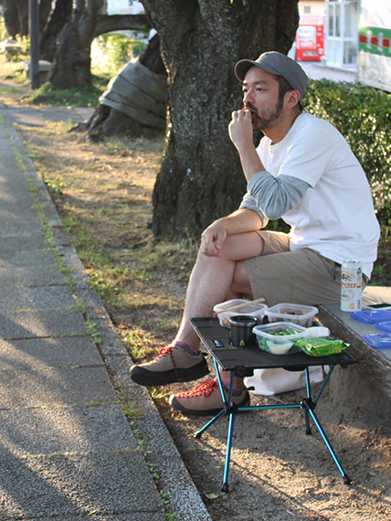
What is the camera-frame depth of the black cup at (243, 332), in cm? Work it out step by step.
Edges: (243, 315), (243, 347)
Physical size across the line of sight ≈ 12.0 cm
Apparent size = 347 − 315 = 32 px
Focal length ≈ 740 px
Depth = focal length × physical size ÷ apparent size = 740 × 12.0 ÷ 32 = 277.5 cm
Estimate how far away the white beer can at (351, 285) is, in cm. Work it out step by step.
Edges: (351, 260), (351, 311)
Physical size across the line of sight ≈ 21.0 cm
Apparent size = 311 − 260 = 51 px
Depth = focal length × physical size ÷ apparent size = 740 × 21.0 ÷ 51 = 304.7 cm
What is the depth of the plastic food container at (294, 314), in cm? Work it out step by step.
Edges: (266, 310), (314, 317)
Physical size across the line of sight ≈ 19.3 cm
Apparent size = √((314 − 266)² + (317 − 310)²) = 49 px
Depth = focal length × physical size ÷ apparent size = 740 × 19.3 ÷ 49 = 291.5 cm
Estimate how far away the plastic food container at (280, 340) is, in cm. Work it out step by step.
Edges: (255, 334), (307, 328)
Physical size across the line of sight ≈ 19.3 cm
Apparent size = √((307 − 255)² + (334 − 328)²) = 52 px
Depth = focal length × physical size ÷ apparent size = 740 × 19.3 ÷ 52 = 274.7 cm
